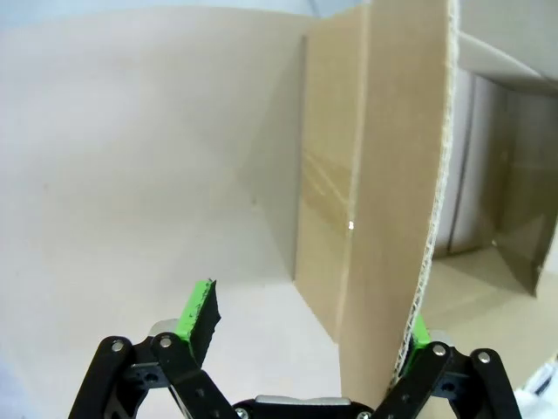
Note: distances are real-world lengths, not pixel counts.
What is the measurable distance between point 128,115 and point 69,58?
7.8 centimetres

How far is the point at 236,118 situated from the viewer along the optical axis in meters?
0.262

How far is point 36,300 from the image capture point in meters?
0.245

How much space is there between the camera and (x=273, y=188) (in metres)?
0.292

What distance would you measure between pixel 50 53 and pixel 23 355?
322mm

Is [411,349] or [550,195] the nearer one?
[411,349]

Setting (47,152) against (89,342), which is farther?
(89,342)

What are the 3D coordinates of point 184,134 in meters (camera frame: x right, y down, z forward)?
(-0.080, -0.067, 0.252)

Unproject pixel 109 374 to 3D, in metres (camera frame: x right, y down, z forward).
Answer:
(-0.053, 0.050, 0.080)

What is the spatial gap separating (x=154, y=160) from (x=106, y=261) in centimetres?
10.5

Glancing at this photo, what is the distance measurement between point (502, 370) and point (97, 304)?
0.321 m

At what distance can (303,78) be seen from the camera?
26.7 centimetres

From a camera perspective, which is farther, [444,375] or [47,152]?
[47,152]

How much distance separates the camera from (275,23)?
0.243 meters

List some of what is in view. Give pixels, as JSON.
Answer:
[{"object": "box", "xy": [391, 175]}]

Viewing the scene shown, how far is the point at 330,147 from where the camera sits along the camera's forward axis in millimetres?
218

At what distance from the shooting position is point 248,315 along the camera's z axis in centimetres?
32.6

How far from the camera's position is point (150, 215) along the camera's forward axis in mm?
263
